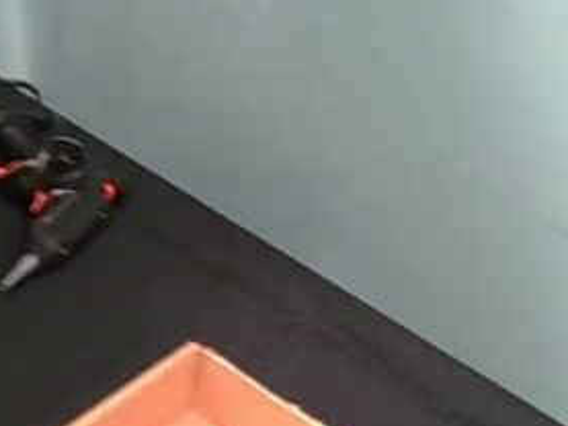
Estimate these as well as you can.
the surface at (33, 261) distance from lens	0.44 m.
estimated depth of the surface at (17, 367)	0.39 m.
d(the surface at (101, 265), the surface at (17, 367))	0.09 m.
